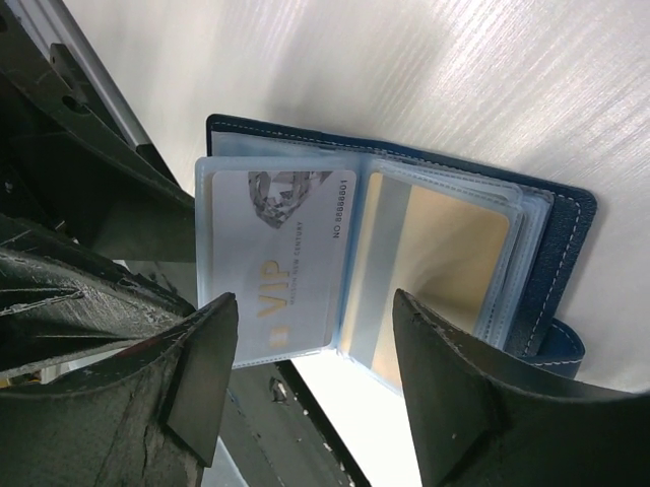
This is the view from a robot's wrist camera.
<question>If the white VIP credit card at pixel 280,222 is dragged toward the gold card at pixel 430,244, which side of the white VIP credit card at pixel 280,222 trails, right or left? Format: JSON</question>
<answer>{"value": "left"}</answer>
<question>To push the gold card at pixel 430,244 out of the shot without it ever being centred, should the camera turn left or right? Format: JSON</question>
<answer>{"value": "left"}</answer>
